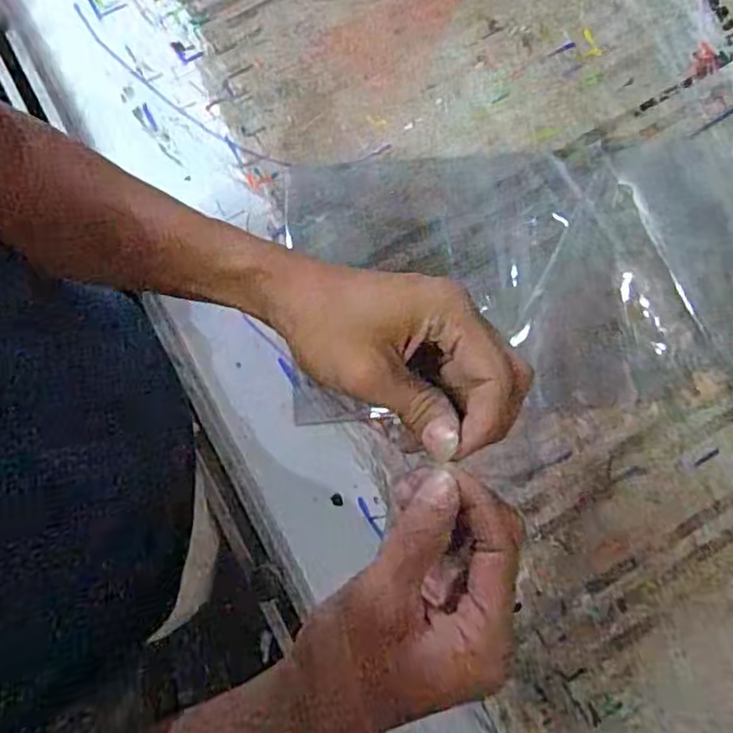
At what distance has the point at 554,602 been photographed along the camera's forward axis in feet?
1.97

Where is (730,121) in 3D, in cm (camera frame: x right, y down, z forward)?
(36.1, -24.5, 59.0)

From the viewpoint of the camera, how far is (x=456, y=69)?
1.972ft

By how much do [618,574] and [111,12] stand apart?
72.9 centimetres

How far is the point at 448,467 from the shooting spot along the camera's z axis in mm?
306

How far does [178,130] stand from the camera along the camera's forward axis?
1.992 feet

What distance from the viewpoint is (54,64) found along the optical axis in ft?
1.98

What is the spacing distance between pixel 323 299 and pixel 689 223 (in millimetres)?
438

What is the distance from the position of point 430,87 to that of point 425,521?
1.517ft

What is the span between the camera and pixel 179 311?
1.950ft

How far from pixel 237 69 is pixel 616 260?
1.377ft

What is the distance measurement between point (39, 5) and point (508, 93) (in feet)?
1.62

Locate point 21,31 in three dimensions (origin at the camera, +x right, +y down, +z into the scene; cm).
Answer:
(-34.9, -33.9, 58.9)

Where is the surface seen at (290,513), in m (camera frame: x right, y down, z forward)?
(-0.067, 0.120, 0.598)

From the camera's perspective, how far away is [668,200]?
586mm

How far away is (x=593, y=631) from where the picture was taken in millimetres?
602

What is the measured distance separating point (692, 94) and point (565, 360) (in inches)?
11.82

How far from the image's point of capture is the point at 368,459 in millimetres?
610
